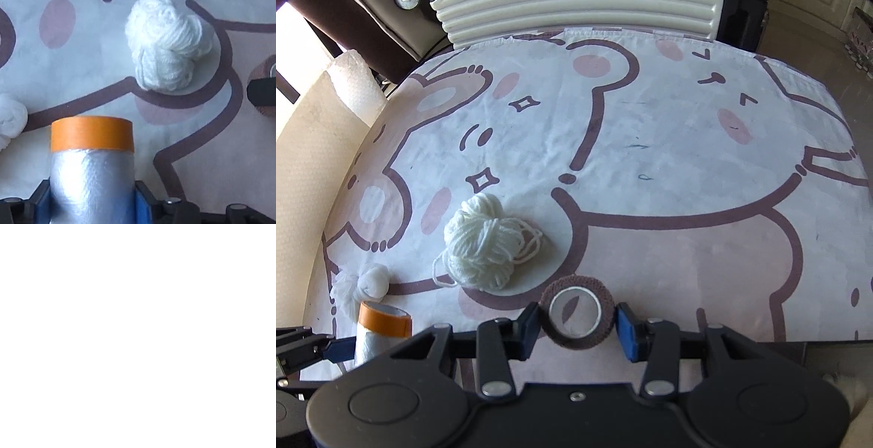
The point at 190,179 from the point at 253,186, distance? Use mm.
About 56 mm.

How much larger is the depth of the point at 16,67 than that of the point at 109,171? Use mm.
The gap is 76 mm.

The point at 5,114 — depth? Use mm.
I'd estimate 159 mm.

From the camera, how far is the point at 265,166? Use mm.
Roughly 225 mm from the viewpoint.

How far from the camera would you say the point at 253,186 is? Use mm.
Looks like 217 mm.

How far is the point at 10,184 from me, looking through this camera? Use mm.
Approximately 176 mm.

